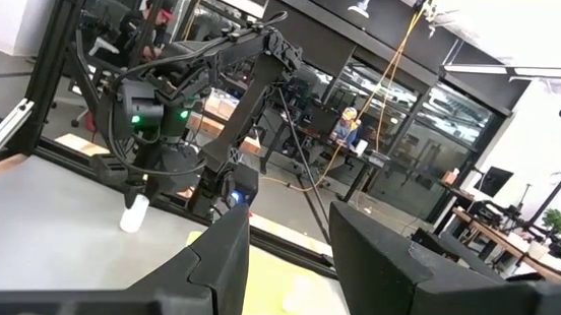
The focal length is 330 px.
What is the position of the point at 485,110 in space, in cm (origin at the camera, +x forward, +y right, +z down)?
(471.1, 282.8, -65.2)

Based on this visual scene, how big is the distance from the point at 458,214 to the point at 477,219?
207 mm

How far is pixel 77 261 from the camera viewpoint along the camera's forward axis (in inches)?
17.20

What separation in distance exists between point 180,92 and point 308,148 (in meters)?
3.740

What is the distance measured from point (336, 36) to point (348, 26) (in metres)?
0.175

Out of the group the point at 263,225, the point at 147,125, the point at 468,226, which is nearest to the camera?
the point at 147,125

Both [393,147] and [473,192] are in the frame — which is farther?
[393,147]

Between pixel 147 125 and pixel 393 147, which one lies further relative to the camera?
pixel 393 147

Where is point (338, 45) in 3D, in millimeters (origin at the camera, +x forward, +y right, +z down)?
(4253, 732, -1419)

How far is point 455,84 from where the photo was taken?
4562 millimetres

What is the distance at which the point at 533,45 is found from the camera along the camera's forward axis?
150.29 inches

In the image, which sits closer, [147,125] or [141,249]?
[147,125]

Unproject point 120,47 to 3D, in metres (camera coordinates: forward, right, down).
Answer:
(2.253, -1.112, -0.766)

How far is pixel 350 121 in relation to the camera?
156.93 inches

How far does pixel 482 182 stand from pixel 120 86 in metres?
4.133

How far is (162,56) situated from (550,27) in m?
4.265

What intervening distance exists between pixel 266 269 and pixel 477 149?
5.153 metres

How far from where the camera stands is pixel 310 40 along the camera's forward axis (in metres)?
4.203

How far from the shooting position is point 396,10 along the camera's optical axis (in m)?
4.219

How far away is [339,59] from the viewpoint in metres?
4.299

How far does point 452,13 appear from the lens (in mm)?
4070

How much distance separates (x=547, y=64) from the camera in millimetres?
3843

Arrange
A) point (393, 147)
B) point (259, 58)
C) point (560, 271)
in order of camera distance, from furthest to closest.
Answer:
point (393, 147) → point (560, 271) → point (259, 58)
